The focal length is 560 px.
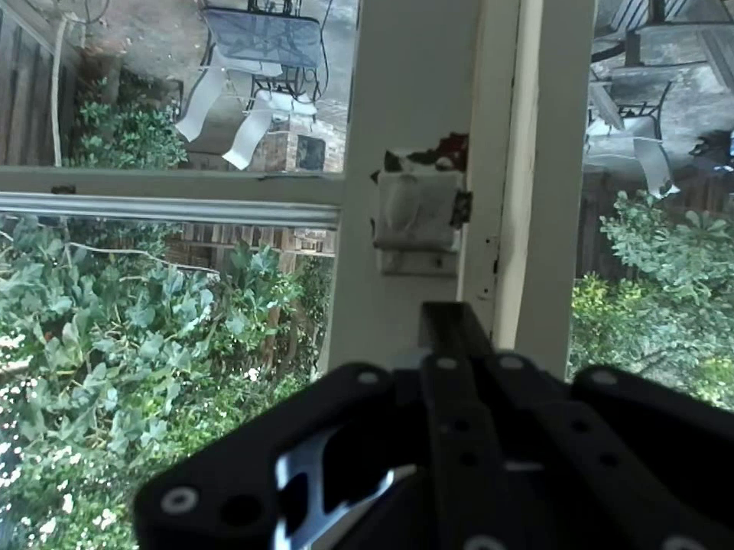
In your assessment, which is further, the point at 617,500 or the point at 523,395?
the point at 523,395

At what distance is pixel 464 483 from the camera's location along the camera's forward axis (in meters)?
0.082

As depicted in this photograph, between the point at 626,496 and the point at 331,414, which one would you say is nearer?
the point at 626,496

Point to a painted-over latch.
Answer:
[418,211]

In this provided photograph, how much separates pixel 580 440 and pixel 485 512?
0.028 meters

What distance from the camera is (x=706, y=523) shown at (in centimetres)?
7.5

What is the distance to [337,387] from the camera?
11.5 cm

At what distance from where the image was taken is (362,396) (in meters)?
0.113

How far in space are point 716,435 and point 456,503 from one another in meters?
0.058

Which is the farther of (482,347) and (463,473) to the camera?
(482,347)

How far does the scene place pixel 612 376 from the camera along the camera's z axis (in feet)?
0.396

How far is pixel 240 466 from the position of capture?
9.1cm

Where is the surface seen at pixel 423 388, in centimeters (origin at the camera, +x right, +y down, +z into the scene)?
(1.2, 2.4, 11.7)

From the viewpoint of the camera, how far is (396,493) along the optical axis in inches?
3.56

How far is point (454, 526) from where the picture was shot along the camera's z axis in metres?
0.072

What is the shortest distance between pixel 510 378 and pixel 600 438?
0.029 metres

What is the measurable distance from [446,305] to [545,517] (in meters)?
0.082

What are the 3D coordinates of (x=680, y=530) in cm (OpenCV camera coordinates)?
(4.0, 3.3, 7.4)
